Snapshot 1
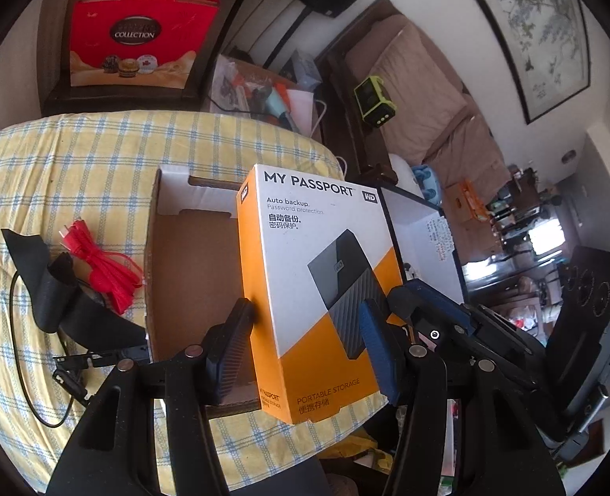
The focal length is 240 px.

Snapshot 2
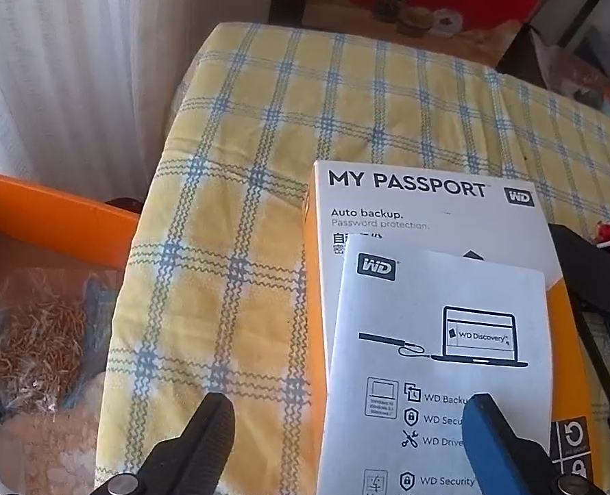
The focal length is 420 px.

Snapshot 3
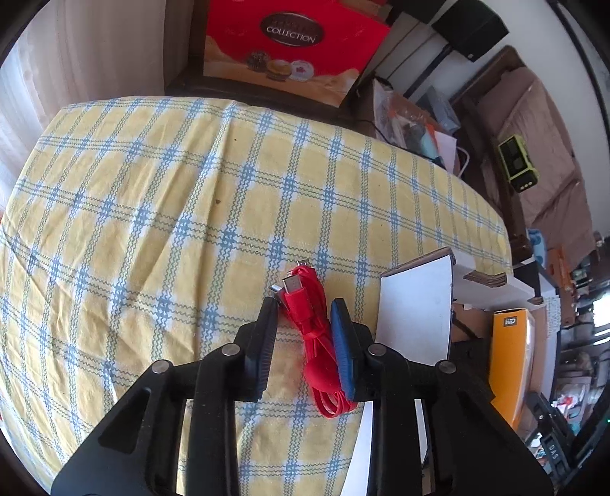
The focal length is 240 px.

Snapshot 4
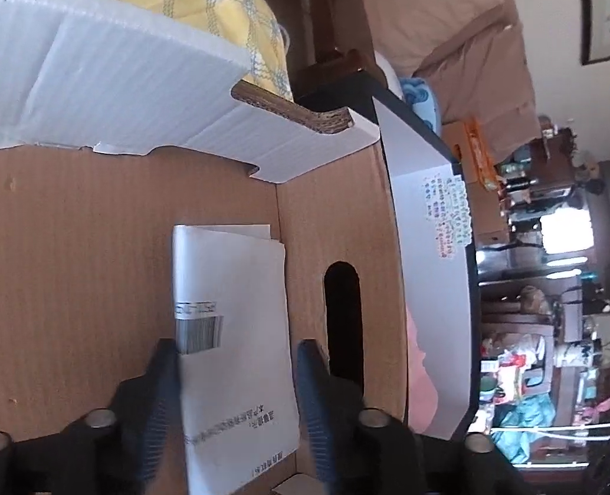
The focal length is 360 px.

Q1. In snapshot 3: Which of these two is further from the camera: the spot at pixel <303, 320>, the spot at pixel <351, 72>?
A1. The spot at pixel <351, 72>

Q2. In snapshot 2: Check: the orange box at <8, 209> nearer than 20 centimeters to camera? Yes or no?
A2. No

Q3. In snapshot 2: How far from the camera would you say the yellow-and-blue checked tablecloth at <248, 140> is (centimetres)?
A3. 20.7 centimeters

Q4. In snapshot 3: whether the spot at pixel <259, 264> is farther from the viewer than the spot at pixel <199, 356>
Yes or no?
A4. Yes

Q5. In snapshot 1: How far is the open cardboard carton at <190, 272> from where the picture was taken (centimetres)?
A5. 19.7 centimeters

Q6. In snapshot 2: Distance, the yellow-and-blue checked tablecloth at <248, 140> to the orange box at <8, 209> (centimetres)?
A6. 19.5 centimeters

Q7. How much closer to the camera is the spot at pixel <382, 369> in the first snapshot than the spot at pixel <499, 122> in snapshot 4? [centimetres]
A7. 133.4 centimeters

